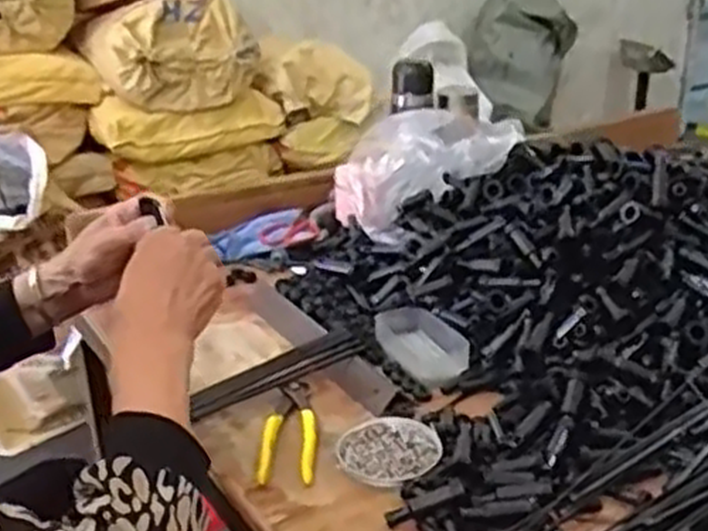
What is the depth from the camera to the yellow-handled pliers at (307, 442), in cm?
84.2
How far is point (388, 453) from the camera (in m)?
0.797
